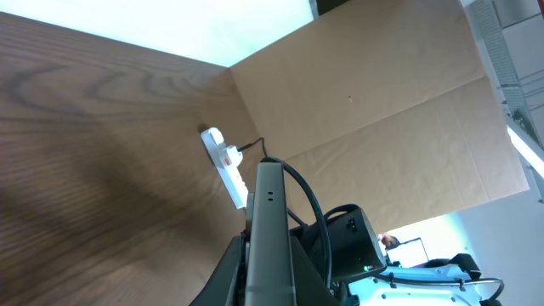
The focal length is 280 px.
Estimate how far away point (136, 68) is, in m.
0.533
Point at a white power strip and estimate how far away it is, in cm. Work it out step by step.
Pixel: (225, 155)
Endpoints: (219, 172), (241, 160)
Size in the image = √((241 − 219)² + (172 − 160)²) = 25 px
True size ≈ 5.9 cm
Depth = focal length × true size ÷ size in the image = 280 × 5.9 ÷ 25 = 66.1 cm
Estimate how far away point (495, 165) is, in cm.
91.2
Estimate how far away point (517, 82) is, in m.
2.850
